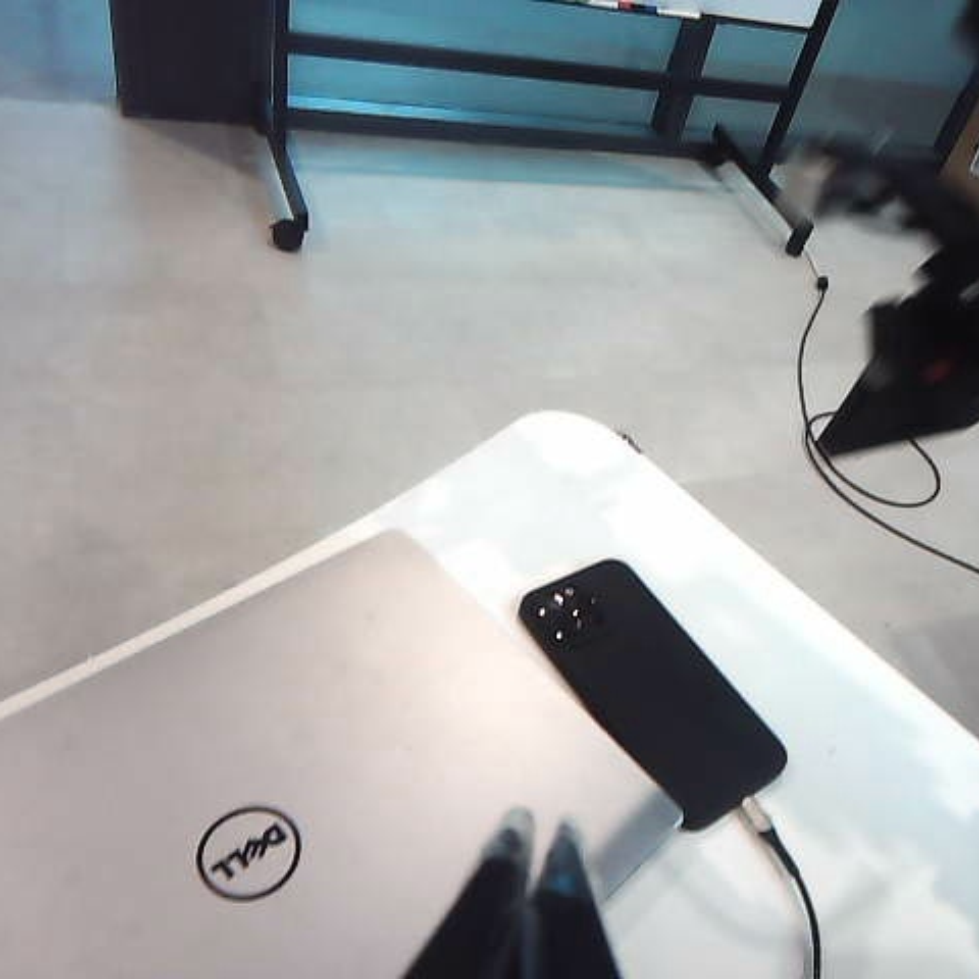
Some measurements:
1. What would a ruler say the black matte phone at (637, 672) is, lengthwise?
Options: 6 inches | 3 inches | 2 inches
6 inches
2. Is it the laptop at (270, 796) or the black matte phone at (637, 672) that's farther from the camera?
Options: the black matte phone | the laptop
the black matte phone
